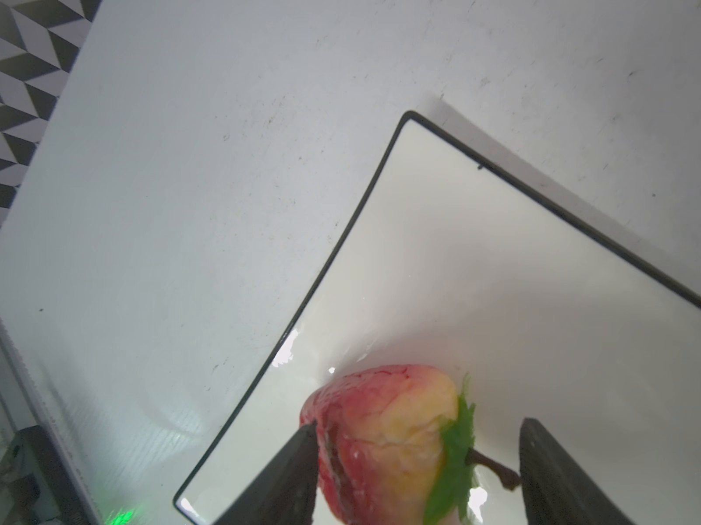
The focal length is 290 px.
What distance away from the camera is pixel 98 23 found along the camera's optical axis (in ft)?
0.853

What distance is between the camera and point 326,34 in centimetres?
16.5

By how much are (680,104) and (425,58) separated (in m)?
0.103

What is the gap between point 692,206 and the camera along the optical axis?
0.088m

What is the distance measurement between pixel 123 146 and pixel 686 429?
13.44 inches

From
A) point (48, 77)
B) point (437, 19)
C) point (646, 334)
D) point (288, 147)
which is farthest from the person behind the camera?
point (48, 77)

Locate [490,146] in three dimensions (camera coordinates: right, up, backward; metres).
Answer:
(0.061, 0.047, -0.121)

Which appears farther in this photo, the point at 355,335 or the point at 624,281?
the point at 355,335

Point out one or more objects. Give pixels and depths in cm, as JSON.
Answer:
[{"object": "plate", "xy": [549, 281], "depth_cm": 10.6}, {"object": "glossy red-yellow strawberry", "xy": [380, 436], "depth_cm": 9.3}]

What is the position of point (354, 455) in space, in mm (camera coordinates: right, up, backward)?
(2, -58, -93)

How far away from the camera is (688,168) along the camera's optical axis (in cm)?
8.9

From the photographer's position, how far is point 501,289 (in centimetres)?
11.4

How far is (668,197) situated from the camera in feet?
0.300

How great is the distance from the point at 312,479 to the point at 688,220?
0.152 metres

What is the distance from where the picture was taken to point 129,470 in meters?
0.213

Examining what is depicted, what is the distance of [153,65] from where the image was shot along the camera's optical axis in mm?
230

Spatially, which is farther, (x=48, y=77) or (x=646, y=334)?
(x=48, y=77)

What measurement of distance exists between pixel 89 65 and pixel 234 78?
15.0 centimetres
